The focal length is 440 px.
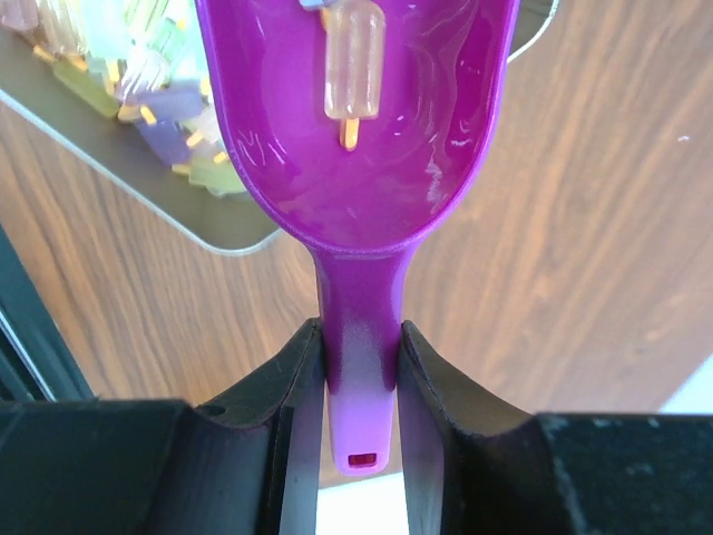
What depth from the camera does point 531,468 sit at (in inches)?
1.44

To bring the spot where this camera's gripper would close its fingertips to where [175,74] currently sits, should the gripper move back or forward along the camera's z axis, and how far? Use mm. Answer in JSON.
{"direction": "forward", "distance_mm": 46}

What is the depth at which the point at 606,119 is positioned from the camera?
282mm

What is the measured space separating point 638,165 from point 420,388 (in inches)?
12.28

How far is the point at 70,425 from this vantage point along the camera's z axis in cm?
3.3

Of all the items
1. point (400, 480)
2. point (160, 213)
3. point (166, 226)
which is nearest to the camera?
point (160, 213)

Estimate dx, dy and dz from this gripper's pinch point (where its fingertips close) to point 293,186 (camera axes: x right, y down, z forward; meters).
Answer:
(-0.014, -0.037, -0.053)

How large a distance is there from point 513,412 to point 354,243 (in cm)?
4.6

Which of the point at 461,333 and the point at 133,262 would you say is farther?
the point at 461,333

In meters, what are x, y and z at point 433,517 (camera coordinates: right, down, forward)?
(0.011, 0.039, 0.070)

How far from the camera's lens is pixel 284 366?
0.10 meters

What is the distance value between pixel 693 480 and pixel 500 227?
30.5 centimetres

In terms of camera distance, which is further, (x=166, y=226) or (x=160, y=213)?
(x=166, y=226)

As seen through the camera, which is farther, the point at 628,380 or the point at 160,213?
the point at 628,380

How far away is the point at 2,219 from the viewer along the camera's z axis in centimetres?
22.8

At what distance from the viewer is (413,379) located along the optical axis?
9.6 centimetres

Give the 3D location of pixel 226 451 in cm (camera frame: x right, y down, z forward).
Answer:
(-1.5, 1.9, 4.6)

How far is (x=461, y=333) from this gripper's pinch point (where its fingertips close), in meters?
0.26

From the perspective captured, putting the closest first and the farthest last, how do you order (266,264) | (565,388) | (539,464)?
(539,464) → (266,264) → (565,388)

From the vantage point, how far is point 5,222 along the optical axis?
0.752 feet

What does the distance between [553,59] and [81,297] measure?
0.32 m

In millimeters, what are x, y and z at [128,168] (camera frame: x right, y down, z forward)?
(-99, -44, 182)

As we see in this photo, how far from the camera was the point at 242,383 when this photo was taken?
0.296 feet

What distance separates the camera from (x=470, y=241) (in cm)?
32.3

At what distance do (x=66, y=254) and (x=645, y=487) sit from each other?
0.29 metres

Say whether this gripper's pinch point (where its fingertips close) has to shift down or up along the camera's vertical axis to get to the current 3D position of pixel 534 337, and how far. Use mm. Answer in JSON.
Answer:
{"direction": "down", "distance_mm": 44}

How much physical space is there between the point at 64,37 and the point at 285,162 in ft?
0.49
